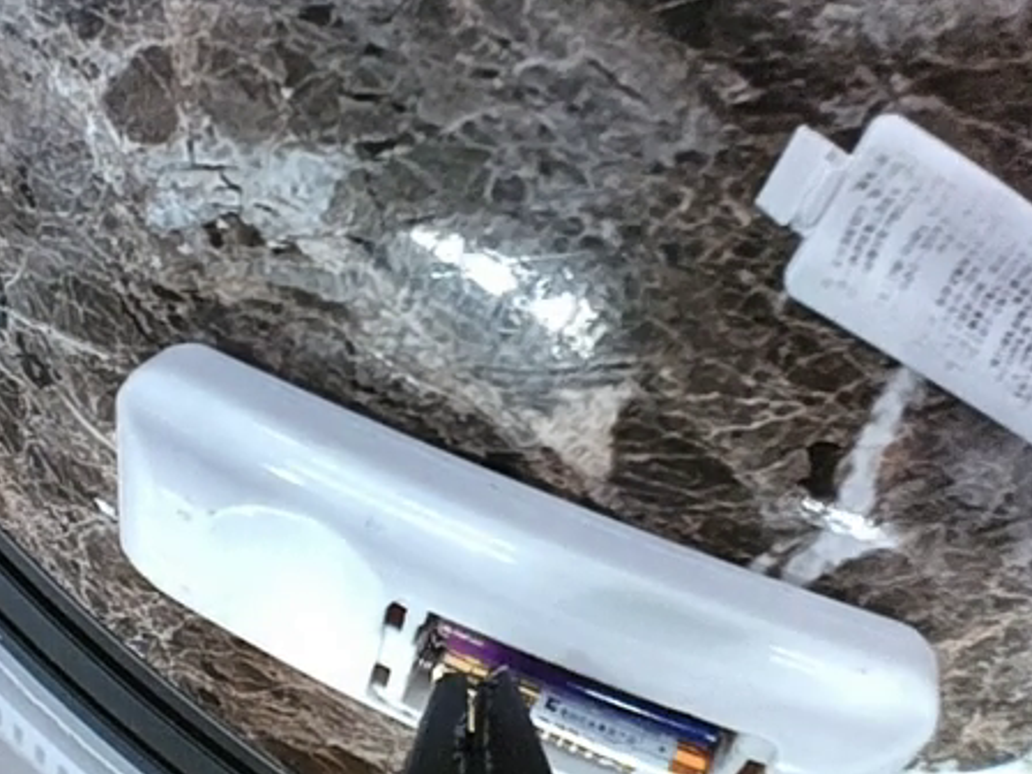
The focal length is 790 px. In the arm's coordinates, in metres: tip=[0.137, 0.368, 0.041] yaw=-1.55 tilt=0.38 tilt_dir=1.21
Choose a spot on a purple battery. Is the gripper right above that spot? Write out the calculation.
Purple battery: pixel (597, 729)
Going straight down, the gripper lands at: (533, 586)
Gap right in the image: about 0.015 m
Gap up in the image: about -0.007 m
Image right, in the arm's axes = (cos(yaw), sin(yaw)) = (cos(-1.55), sin(-1.55)) = (0.021, -1.000)
Image up, in the arm's axes = (-sin(yaw), cos(yaw)) = (1.000, 0.021)
Move = gap right * image right + gap up * image up = 0.015 * (0.021, -1.000) + (-0.007) * (1.000, 0.021) = (-0.007, -0.015) m
New position = tip + move = (0.137, 0.368) + (-0.007, -0.015) = (0.130, 0.353) m
Distance to move = sqrt((-0.007)^2 + (-0.015)^2) = 0.017 m
Lined up (within 0.02 m)? 0.017 < 0.02, so yes
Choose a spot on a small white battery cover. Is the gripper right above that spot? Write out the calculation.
Small white battery cover: pixel (989, 289)
Going straight down, the gripper lands at: (533, 586)
Gap right in the image: about 0.055 m
Gap up in the image: about 0.055 m
Image right, in the arm's axes = (cos(yaw), sin(yaw)) = (cos(-1.55), sin(-1.55)) = (0.021, -1.000)
Image up, in the arm's axes = (-sin(yaw), cos(yaw)) = (1.000, 0.021)
Move = gap right * image right + gap up * image up = 0.055 * (0.021, -1.000) + 0.055 * (1.000, 0.021) = (0.056, -0.054) m
New position = tip + move = (0.137, 0.368) + (0.056, -0.054) = (0.193, 0.314) m
Distance to move = sqrt(0.056^2 + (-0.054)^2) = 0.078 m
Lined up (within 0.02 m)? 0.078 >= 0.02, so no
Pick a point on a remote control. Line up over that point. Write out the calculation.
Remote control: pixel (448, 556)
Going straight down, the gripper lands at: (533, 586)
Gap right in the image: about -0.007 m
Gap up in the image: about 0.017 m
Image right, in the arm's axes = (cos(yaw), sin(yaw)) = (cos(-1.55), sin(-1.55)) = (0.021, -1.000)
Image up, in the arm's axes = (-sin(yaw), cos(yaw)) = (1.000, 0.021)
Move = gap right * image right + gap up * image up = -0.007 * (0.021, -1.000) + 0.017 * (1.000, 0.021) = (0.017, 0.007) m
New position = tip + move = (0.137, 0.368) + (0.017, 0.007) = (0.154, 0.375) m
Distance to move = sqrt(0.017^2 + 0.007^2) = 0.018 m
Lined up before moving (within 0.02 m)? 0.018 < 0.02, so yes
